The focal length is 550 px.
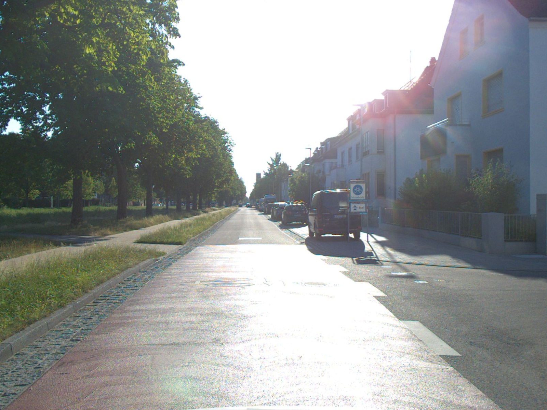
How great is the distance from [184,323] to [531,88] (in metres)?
17.4

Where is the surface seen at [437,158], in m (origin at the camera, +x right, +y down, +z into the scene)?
(7.87, -2.16, 26.72)

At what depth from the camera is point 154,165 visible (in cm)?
4077

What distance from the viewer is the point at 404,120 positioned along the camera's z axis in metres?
38.7

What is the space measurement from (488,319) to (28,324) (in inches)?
231

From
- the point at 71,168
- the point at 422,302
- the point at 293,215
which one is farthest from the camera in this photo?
the point at 293,215

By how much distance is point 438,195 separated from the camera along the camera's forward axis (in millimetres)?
21587

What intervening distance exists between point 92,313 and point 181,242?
532 inches

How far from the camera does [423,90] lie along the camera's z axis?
39.8m

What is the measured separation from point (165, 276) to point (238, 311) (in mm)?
3711

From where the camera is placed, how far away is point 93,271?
1044 centimetres

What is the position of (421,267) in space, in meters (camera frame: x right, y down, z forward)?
(3.45, 1.40, 13.01)

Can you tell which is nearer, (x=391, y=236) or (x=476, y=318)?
(x=476, y=318)

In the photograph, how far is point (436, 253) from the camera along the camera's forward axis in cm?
1617

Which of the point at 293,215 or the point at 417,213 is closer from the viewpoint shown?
the point at 417,213

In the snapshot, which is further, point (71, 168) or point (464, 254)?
point (71, 168)

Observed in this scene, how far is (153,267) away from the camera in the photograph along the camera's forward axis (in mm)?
12480

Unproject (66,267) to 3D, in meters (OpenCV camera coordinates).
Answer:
(-3.82, 1.11, 10.13)

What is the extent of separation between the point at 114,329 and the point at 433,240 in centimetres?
1576

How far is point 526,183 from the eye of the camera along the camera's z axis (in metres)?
20.0

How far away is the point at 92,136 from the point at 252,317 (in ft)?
66.7

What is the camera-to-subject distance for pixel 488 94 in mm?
23498

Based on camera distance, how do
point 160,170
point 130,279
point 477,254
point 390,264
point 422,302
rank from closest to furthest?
point 422,302 < point 130,279 < point 390,264 < point 477,254 < point 160,170
